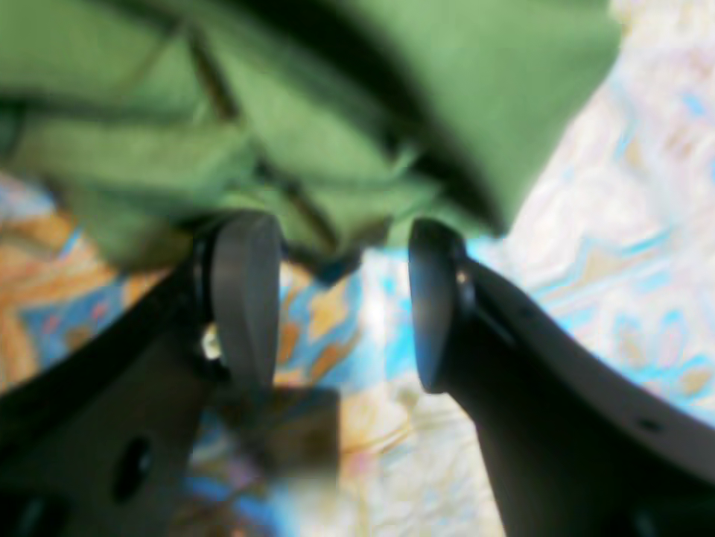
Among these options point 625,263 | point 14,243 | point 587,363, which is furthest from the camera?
point 625,263

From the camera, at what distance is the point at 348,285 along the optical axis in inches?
5.26

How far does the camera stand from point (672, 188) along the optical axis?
0.17m

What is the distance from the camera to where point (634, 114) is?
0.17 meters

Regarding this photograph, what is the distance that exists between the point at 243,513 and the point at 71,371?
0.08m

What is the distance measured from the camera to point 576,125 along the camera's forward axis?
0.16m

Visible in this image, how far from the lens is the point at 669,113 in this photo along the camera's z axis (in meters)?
0.17

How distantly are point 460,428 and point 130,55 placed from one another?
0.16 m

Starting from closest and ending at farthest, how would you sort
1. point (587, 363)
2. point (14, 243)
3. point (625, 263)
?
point (587, 363) → point (14, 243) → point (625, 263)

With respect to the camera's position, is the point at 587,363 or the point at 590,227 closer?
the point at 587,363

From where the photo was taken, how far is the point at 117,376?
2.39 inches

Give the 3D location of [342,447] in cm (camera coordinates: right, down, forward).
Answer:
(-0.5, 5.5, 12.6)

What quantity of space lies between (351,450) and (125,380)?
83 millimetres

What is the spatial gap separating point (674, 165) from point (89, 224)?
21.5 cm

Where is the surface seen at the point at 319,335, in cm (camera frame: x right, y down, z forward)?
(-1.3, 2.1, 13.1)

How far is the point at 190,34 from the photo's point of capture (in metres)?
0.13

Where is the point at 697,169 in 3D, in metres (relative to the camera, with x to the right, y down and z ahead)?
(0.137, -0.040, 0.171)

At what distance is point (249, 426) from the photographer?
121 mm

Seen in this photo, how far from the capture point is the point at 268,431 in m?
0.12

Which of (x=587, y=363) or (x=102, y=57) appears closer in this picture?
(x=587, y=363)

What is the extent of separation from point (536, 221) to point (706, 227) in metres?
0.07

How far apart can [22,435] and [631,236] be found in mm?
184
